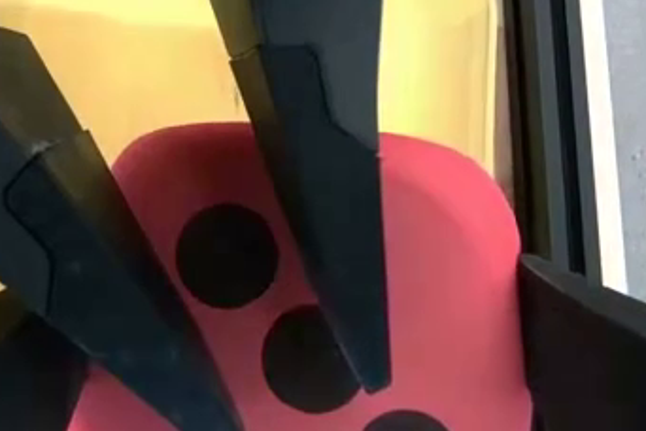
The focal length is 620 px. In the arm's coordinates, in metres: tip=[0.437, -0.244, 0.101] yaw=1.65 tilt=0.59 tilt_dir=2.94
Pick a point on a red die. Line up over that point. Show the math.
Red die: at (433, 265)
Going straight down, the gripper lands at: (306, 276)
Gap right in the image ≈ 0.016 m
Gap up in the image ≈ 0.001 m
Image right, in the arm's axes = (cos(yaw), sin(yaw)) = (cos(1.65), sin(1.65)) = (-0.079, 0.997)
Image up, in the arm's axes = (-sin(yaw), cos(yaw)) = (-0.997, -0.079)
Move = gap right · image right + gap up · image up = 0.016 · (-0.079, 0.997) + 0.001 · (-0.997, -0.079) = (-0.002, 0.016) m
New position = tip + move = (0.437, -0.244) + (-0.002, 0.016) = (0.435, -0.228) m
Distance to move = √((-0.002)² + 0.016²) = 0.016 m
Lined up already (within 0.02 m)? 0.016 < 0.02, so yes
